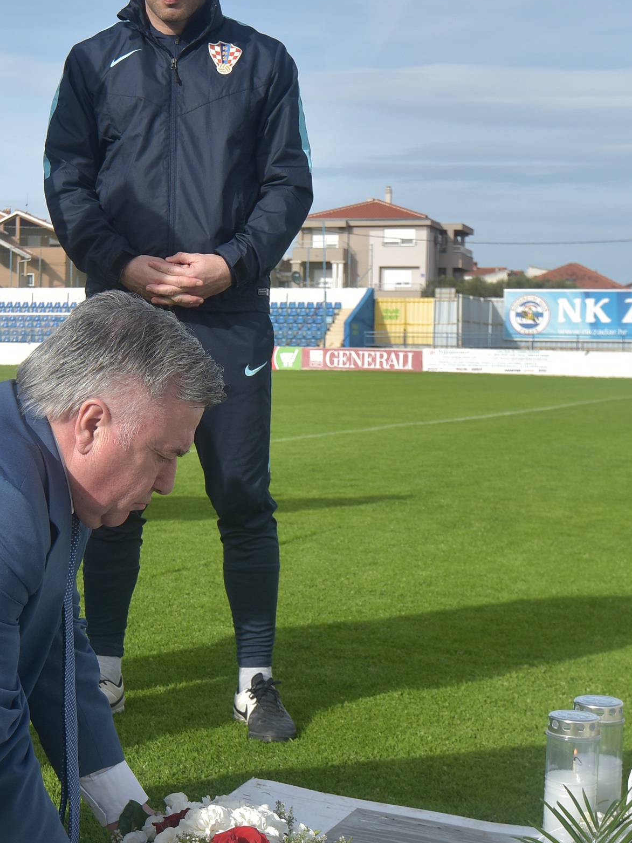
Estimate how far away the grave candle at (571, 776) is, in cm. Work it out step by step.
Endpoints: (573, 710), (567, 842)
True size ≈ 31.1 cm
Size in pixels = √((573 − 567)² + (842 − 710)²) = 132 px
Focal length ≈ 1280 px
Distance from the camera = focal length × true size ÷ size in pixels = 1280 × 31.1 ÷ 132 = 301.6 cm
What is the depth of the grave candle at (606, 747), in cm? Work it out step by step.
Endpoints: (580, 695), (606, 810)
True size ≈ 28.4 cm
Size in pixels = √((606 − 580)² + (810 − 695)²) = 118 px
Distance from the camera = focal length × true size ÷ size in pixels = 1280 × 28.4 ÷ 118 = 308.1 cm
